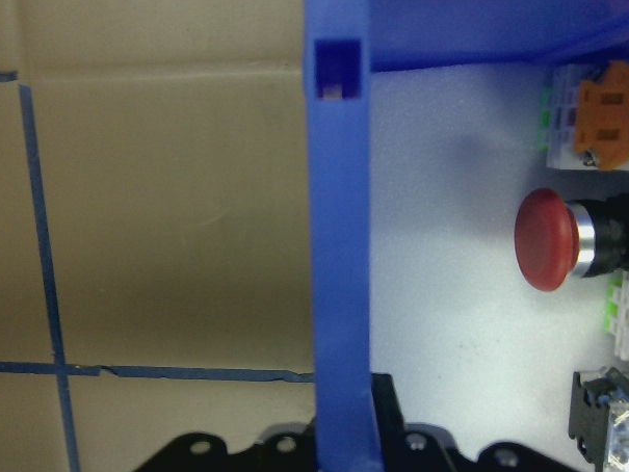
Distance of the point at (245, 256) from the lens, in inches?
~14.8 inches.

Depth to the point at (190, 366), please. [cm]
~39.8 centimetres.

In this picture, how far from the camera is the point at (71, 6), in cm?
~35.8 centimetres.

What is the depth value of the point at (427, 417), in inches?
~14.5 inches.

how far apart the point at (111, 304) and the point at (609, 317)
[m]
~0.378 metres.

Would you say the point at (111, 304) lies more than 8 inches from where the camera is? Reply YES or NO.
YES.

